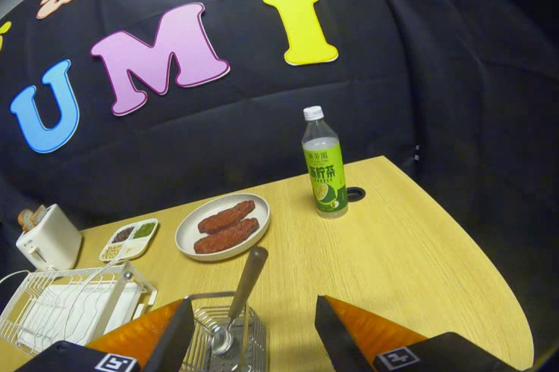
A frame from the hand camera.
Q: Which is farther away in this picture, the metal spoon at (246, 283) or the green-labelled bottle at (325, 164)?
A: I'd go with the green-labelled bottle.
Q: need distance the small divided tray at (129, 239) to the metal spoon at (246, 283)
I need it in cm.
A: Estimated: 49.2 centimetres.
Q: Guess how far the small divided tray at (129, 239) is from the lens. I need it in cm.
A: The depth is 56.1 centimetres.
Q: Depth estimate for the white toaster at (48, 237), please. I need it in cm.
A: About 47.6 centimetres.
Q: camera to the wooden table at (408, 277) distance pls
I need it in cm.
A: 26.4 centimetres, roughly.
